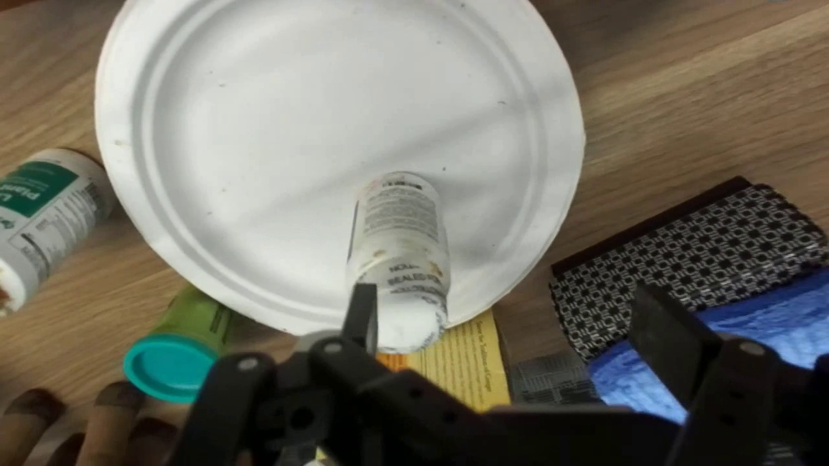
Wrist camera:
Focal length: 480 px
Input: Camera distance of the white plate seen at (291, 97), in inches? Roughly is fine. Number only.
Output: 9
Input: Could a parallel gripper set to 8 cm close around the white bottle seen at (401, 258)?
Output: yes
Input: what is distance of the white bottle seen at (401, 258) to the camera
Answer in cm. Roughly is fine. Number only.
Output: 19
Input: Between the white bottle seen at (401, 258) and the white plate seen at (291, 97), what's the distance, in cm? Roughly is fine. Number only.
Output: 9
